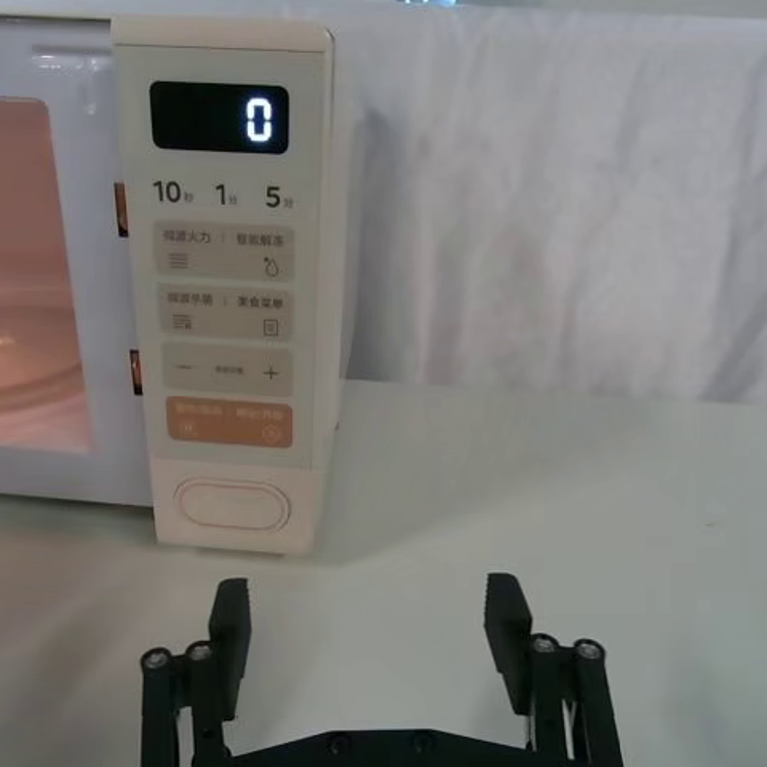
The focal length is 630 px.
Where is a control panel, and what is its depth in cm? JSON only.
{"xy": [234, 507], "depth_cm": 30.8}
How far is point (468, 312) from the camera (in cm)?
60.9
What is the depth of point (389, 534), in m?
0.360
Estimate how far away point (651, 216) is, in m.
0.556
